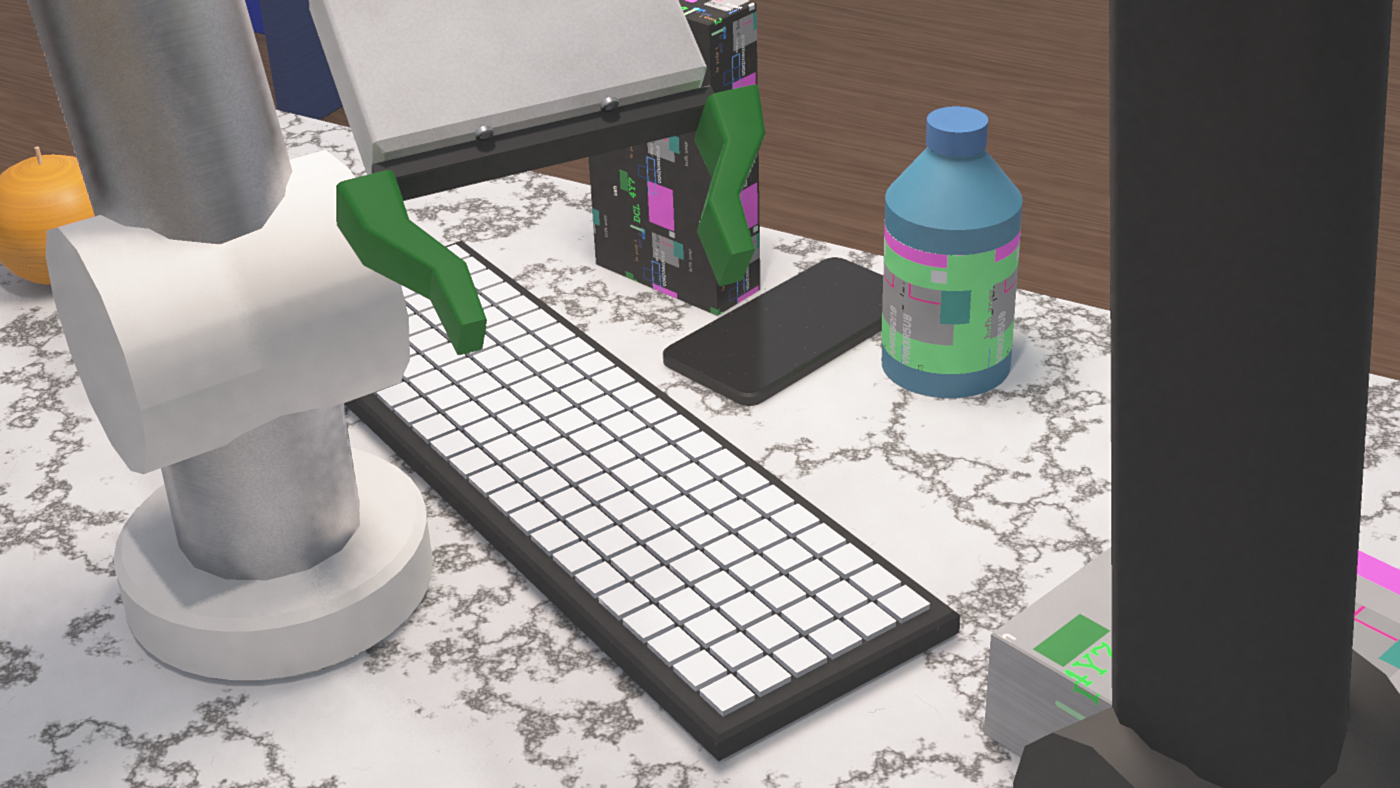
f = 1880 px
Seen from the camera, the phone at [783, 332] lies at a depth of 102cm.
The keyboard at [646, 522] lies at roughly 87cm from the camera.
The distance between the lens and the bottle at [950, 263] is 93cm.
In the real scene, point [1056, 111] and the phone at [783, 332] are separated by 210cm, point to point.
